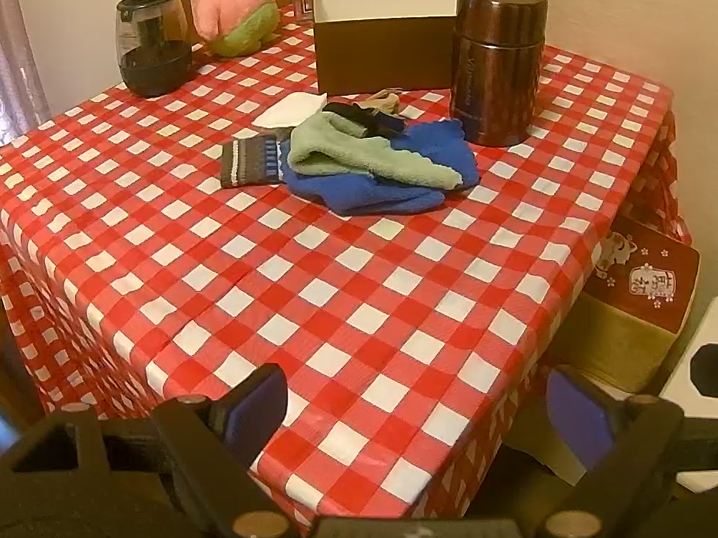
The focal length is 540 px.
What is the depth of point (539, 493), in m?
1.040
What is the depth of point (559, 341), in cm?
88.2
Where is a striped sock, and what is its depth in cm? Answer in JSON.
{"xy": [251, 161], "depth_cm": 60.1}
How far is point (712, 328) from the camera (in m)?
0.852
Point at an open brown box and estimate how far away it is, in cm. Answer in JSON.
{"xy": [387, 34], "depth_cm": 70.2}
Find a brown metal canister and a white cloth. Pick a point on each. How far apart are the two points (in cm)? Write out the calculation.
Brown metal canister: at (498, 63), depth ~ 58.9 cm
White cloth: at (290, 111), depth ~ 62.6 cm
Offset across the image ~ 25.2 cm
Depth offset = 62.6 - 58.9 = 3.7 cm
Straight-line distance = sqrt(offset across the image**2 + depth offset**2) = sqrt(25.2**2 + 3.7**2) = 25.5 cm
